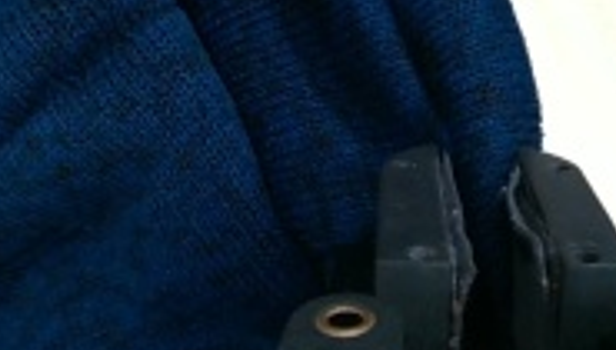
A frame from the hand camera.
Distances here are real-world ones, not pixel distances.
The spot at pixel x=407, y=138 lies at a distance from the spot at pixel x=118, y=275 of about four centimetres.
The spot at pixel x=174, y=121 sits ten centimetres from the camera.
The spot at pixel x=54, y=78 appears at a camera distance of ten centimetres.
